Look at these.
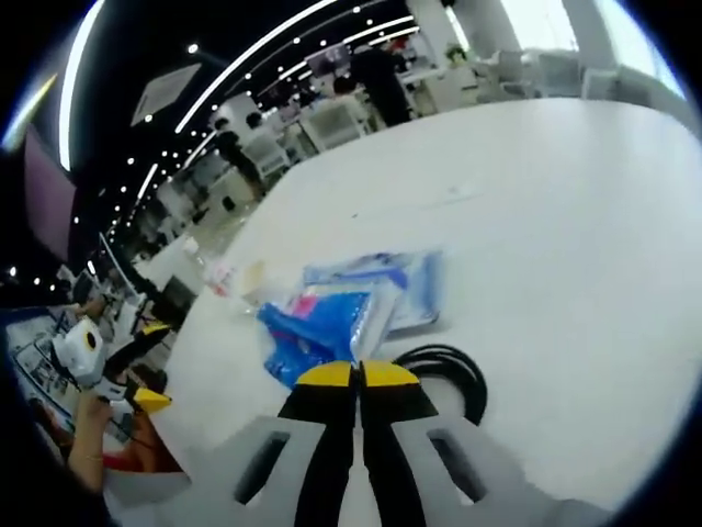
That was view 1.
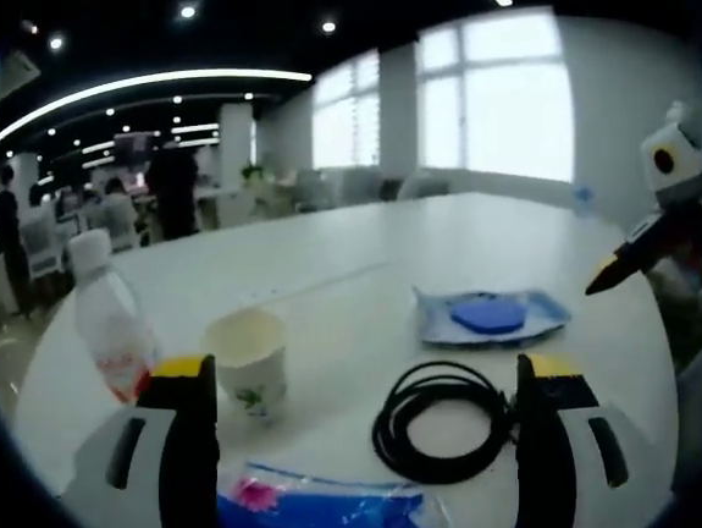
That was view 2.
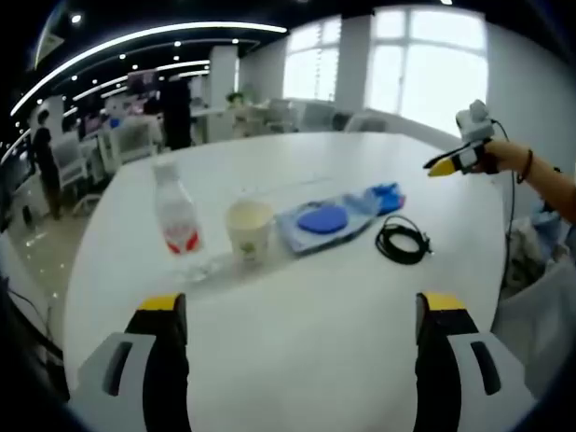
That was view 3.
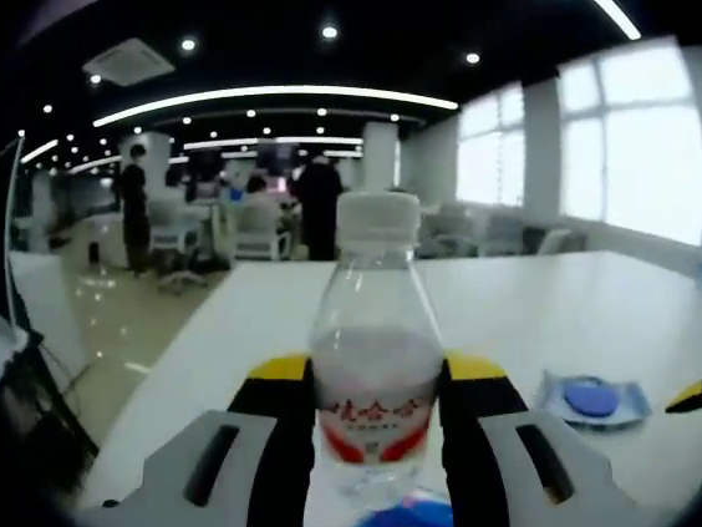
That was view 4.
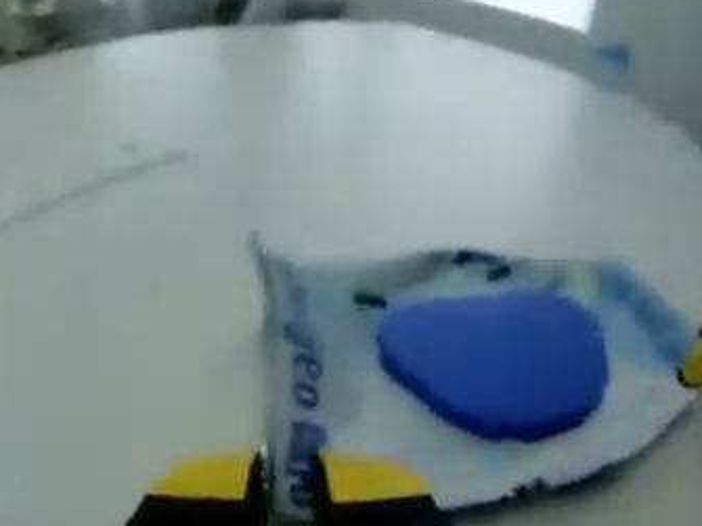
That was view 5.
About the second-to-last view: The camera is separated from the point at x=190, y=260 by 259 cm.
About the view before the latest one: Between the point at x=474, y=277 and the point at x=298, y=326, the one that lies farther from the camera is the point at x=474, y=277.
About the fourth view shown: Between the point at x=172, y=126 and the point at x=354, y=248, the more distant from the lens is the point at x=172, y=126.
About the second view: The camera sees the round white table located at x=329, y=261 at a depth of 53 cm.
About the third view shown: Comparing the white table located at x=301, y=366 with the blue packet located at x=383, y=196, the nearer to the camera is the white table.
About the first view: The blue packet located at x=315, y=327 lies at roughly 14 cm from the camera.
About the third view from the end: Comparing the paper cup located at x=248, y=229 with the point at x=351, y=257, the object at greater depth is the point at x=351, y=257.
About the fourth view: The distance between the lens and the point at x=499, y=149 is 303 cm.
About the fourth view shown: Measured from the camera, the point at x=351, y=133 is 531 cm away.
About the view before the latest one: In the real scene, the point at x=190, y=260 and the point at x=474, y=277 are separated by 283 cm, point to point.
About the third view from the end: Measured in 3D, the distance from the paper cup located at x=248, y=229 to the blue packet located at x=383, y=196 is 36 cm.
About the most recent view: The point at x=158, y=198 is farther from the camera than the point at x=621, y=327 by 5 cm.
